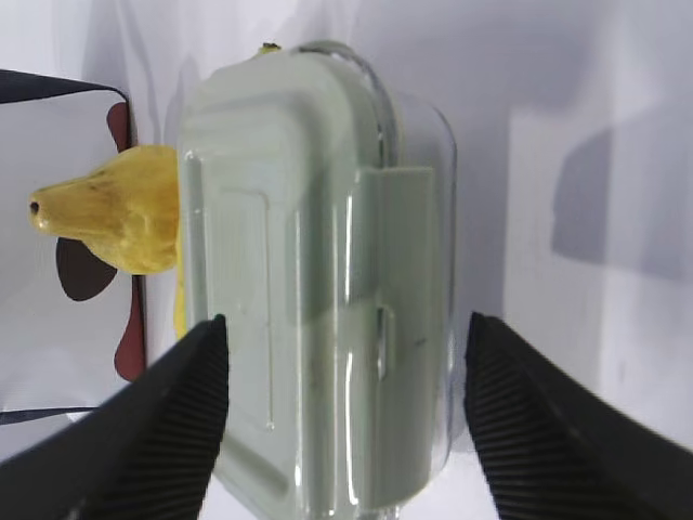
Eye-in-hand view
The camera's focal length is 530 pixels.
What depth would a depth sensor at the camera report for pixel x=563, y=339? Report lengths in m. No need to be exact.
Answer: Around 0.15 m.
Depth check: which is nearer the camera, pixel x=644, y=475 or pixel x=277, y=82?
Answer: Pixel x=644, y=475.
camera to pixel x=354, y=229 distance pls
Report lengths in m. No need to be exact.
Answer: Around 0.12 m.
